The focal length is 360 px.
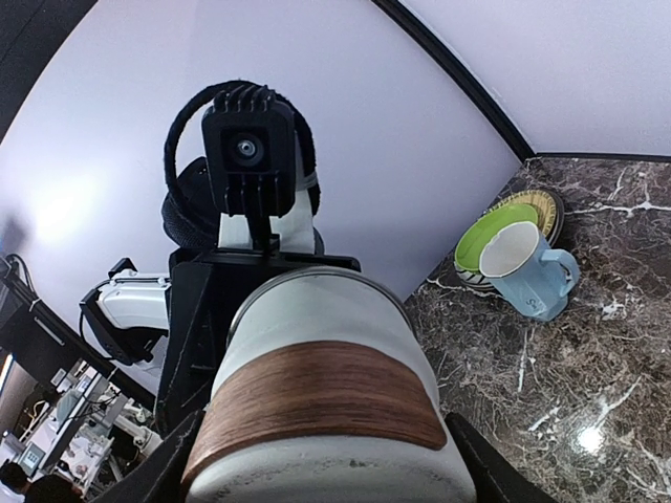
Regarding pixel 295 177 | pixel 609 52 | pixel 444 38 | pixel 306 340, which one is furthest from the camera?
pixel 444 38

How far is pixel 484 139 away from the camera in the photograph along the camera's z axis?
0.710 meters

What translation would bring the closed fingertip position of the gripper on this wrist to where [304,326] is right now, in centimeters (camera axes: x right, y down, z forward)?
(-0.6, -3.3, -0.2)

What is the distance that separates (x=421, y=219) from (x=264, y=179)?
62.1 centimetres

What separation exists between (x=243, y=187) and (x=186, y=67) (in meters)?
0.608

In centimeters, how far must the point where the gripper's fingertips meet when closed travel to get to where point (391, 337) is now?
3.4

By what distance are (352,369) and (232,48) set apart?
0.707 meters

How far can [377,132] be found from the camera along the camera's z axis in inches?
26.83

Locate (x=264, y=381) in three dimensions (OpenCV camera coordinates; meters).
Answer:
(-0.013, 0.028, 0.073)

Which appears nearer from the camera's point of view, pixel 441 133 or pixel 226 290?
pixel 226 290

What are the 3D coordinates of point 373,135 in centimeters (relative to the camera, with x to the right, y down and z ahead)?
(9.5, -23.1, 68.2)

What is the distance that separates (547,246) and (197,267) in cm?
35.0

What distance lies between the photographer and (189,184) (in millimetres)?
233

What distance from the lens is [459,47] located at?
602mm

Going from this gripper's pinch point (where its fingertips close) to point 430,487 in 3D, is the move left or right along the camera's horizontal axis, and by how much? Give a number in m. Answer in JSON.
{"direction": "right", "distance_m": 0.019}

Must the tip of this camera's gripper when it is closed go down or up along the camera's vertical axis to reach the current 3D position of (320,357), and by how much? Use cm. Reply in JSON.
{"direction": "up", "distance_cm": 2.8}

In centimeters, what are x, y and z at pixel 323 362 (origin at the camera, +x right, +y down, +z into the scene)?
(0.0, 2.4, 7.6)

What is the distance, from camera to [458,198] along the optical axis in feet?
2.387

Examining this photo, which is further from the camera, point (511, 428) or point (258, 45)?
point (258, 45)

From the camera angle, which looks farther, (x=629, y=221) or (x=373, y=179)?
(x=373, y=179)

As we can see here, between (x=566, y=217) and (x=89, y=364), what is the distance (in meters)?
0.988

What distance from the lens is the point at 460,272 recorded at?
562 mm

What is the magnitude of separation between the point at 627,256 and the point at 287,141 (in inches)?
16.79

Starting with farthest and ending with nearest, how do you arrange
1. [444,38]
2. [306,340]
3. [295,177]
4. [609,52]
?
[444,38] > [609,52] > [295,177] > [306,340]

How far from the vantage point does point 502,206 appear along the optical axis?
1.835 feet

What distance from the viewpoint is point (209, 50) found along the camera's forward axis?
0.603 meters

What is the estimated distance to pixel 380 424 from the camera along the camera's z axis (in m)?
0.060
